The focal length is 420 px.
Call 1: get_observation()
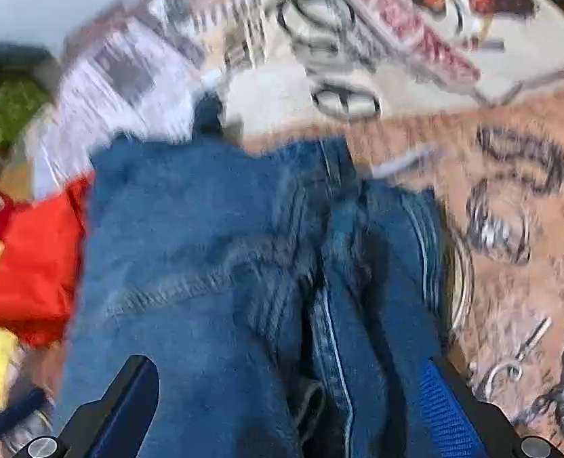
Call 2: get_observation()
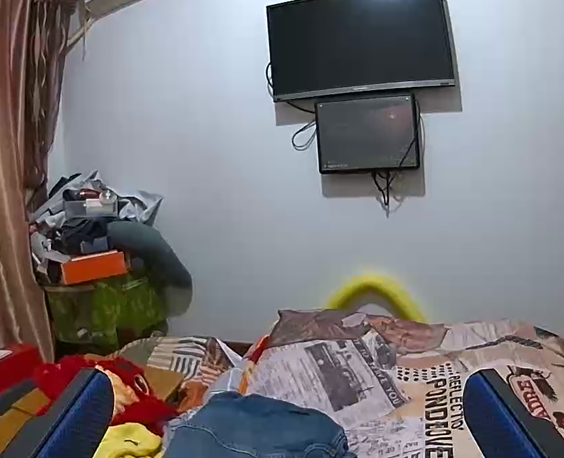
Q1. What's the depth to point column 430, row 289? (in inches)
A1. 62.6 in.

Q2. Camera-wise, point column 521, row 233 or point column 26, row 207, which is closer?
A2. Closer: point column 521, row 233

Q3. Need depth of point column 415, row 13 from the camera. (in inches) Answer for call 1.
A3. The camera is 16.0 in from point column 415, row 13.

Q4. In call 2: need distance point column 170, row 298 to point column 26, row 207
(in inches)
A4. About 34.1 in apart.

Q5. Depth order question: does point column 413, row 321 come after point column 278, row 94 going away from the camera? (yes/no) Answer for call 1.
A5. No.

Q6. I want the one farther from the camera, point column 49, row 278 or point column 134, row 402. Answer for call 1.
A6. It's point column 49, row 278.

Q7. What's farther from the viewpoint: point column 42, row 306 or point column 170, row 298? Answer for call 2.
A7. Probably point column 170, row 298.

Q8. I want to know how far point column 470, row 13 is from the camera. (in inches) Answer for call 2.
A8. Looks like 54.5 in.

